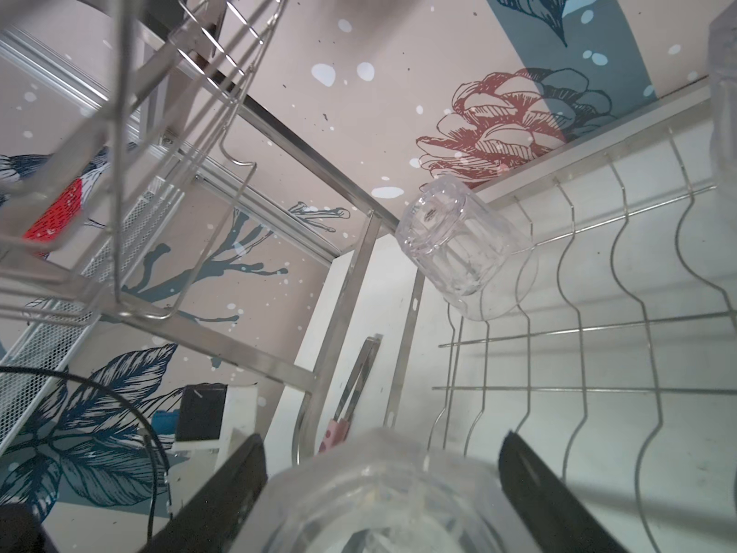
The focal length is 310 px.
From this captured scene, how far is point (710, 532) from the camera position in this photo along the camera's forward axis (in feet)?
0.487

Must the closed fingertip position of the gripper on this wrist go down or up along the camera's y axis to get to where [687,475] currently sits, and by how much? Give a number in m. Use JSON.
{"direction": "down", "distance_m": 0.054}

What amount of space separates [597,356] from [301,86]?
46.5 cm

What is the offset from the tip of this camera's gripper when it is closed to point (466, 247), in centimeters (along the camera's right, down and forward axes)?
(6.8, -6.9, 12.9)

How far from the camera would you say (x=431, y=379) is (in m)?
0.337

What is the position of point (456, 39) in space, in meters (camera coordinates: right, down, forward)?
(0.098, -0.243, 0.332)

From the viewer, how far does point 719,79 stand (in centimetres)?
11.5

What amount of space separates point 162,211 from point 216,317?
208mm

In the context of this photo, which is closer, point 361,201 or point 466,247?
point 466,247

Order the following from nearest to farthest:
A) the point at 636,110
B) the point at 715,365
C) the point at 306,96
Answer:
the point at 715,365 < the point at 636,110 < the point at 306,96

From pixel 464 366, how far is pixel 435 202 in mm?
164

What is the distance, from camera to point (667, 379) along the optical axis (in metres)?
0.185

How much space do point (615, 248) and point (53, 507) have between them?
0.777 m

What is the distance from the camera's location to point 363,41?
0.369 meters

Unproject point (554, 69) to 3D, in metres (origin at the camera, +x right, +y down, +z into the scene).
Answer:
(0.201, -0.209, 0.320)

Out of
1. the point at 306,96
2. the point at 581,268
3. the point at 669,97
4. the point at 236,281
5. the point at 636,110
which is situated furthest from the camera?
the point at 236,281

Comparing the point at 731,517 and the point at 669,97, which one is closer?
the point at 731,517

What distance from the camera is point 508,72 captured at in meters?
0.339

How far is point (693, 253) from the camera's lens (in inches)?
7.99

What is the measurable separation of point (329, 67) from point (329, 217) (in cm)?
30.9

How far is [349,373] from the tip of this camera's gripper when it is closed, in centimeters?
38.9

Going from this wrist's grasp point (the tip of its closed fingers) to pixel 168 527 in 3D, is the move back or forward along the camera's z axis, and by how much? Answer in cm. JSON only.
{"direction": "back", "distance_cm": 3.1}

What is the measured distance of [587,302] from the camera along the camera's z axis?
0.243 meters

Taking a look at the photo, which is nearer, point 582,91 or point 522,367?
point 522,367

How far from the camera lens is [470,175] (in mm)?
465

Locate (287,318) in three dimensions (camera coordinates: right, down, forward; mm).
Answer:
(-183, 90, 722)

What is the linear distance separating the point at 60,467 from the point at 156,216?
0.382m
